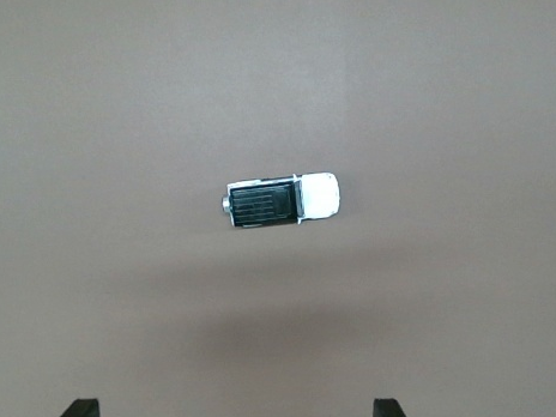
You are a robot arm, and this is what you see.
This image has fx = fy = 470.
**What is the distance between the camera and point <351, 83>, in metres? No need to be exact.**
0.53 m

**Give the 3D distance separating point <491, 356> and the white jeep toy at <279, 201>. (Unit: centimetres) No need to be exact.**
33 cm

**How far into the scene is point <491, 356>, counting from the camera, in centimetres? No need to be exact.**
57 cm

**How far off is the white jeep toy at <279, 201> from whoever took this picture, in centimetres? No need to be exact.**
52 cm

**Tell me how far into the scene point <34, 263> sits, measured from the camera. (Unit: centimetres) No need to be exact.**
56 cm

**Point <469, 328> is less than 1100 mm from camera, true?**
yep

